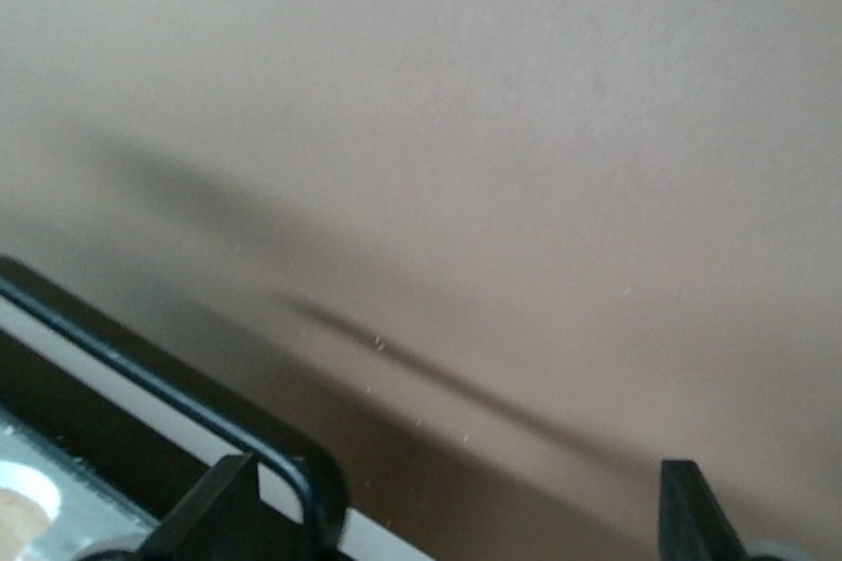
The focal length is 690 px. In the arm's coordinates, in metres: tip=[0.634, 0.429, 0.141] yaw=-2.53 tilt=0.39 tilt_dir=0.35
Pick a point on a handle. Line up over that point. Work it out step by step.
Handle: pixel (285, 450)
Where the gripper would land: (603, 357)
Error right in the picture: about -0.047 m
Error up in the picture: about 0.002 m
Picture right, in the arm's axes = (cos(yaw), sin(yaw)) = (cos(-2.53), sin(-2.53)) = (-0.819, -0.574)
Picture up, in the arm's axes = (-sin(yaw), cos(yaw)) = (0.574, -0.819)
Move = error right * picture right + error up * picture up = -0.047 * (-0.819, -0.574) + 0.002 * (0.574, -0.819) = (0.040, 0.025) m
Target = tip + move = (0.634, 0.429) + (0.040, 0.025) = (0.674, 0.454) m
Distance to move = sqrt(0.040^2 + 0.025^2) = 0.047 m
Lined up before moving (within 0.02 m)? 0.047 >= 0.02, so no
